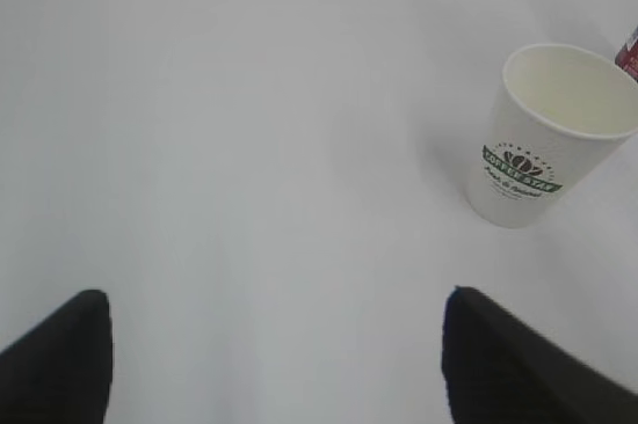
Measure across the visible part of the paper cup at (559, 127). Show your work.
Physical span: about 12.9 cm
Opposite edges: (525, 226), (587, 50)
Span in the image = sqrt((587 - 525)^2 + (226 - 50)^2) = 187 px
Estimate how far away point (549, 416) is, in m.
0.08
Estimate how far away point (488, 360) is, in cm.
9.3
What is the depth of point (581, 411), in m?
0.07
